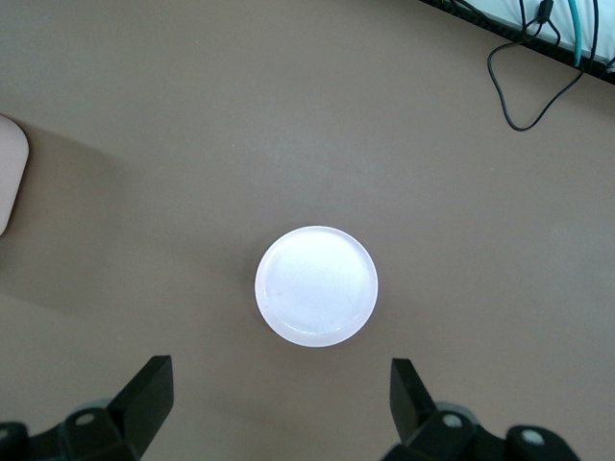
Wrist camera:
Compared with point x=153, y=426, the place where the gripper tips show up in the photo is higher.
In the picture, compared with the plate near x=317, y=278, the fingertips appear lower.
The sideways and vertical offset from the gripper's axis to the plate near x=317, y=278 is 26 mm to the right and 57 mm down.
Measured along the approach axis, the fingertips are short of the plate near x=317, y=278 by 402 mm.
